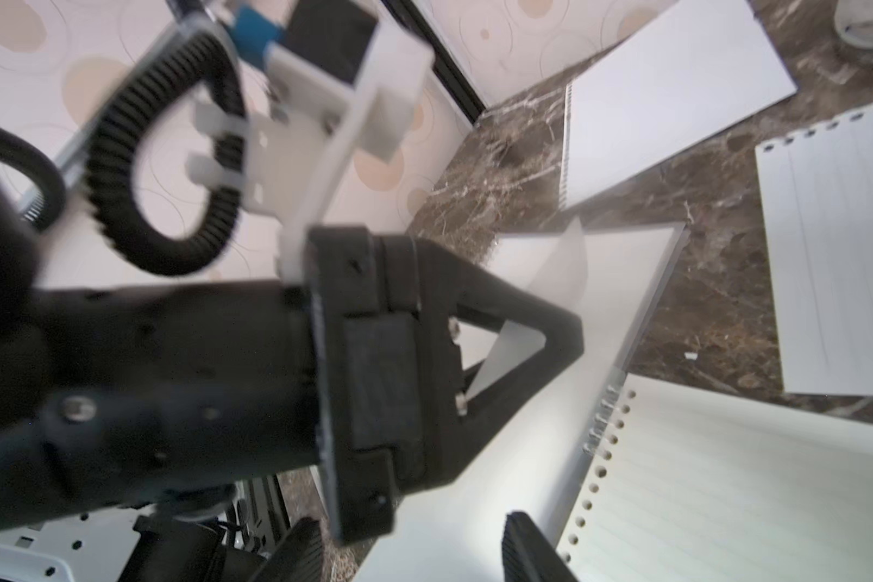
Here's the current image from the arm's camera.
Prompt: In your own frame, how far and which ways do you need to move to touch the lined notebook at [748, 533]? Round it.
Response: Right: 15 cm, down: 6 cm and forward: 4 cm.

Prompt: Along the line the hand is pointing, how far ahead of the fingertips does the white punched sheet at [698, 71] lie? Round it.
Response: About 34 cm.

Prompt: Where is the white punched sheet at [698, 71] left-right relative to the gripper fingers, and how far? Round it.
Response: Right: 26 cm.

Prompt: vertical offset of the white punched sheet at [698, 71] from the tool axis in the gripper frame? Round it.
Response: Up: 13 cm.

